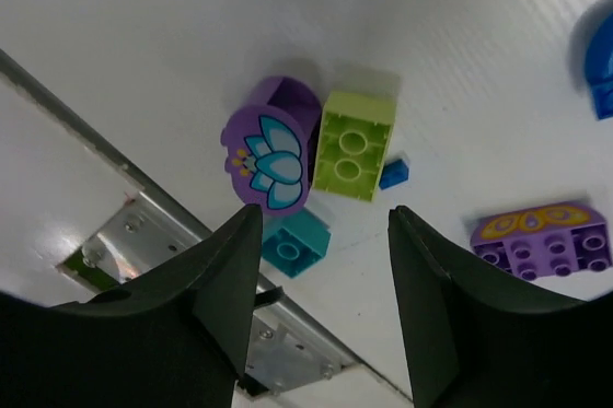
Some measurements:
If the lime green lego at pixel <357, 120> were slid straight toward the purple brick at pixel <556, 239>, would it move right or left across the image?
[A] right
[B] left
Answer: [A]
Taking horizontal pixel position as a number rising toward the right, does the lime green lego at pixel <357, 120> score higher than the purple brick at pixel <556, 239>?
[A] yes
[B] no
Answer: [B]
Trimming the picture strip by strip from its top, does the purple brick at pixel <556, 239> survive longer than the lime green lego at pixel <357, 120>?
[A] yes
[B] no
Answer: [A]
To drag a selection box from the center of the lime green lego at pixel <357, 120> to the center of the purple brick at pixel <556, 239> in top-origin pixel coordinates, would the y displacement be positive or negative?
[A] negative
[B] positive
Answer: [B]
